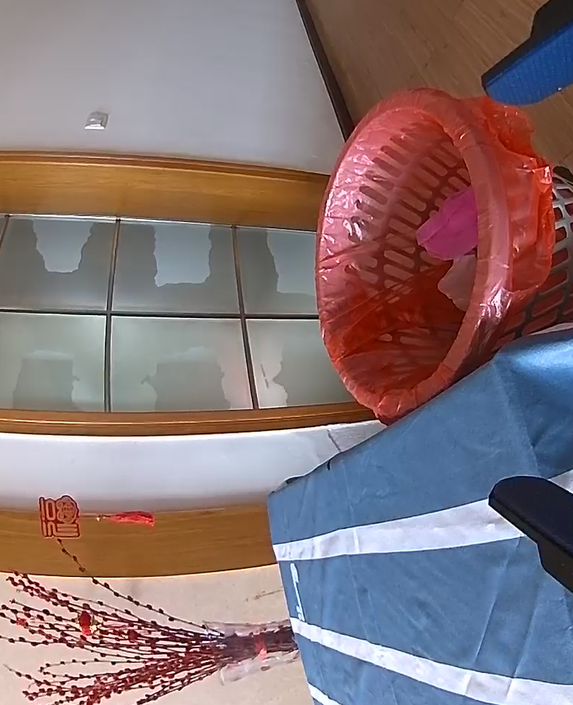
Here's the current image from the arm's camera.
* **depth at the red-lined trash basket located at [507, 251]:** 24.2 cm
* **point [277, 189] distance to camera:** 169.1 cm
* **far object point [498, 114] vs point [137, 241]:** point [137, 241]
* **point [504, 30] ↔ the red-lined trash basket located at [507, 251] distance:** 130.2 cm
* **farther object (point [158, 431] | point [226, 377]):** point [226, 377]
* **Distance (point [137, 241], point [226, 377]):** 66.3 cm
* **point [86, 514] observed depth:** 97.4 cm
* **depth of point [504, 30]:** 100.2 cm
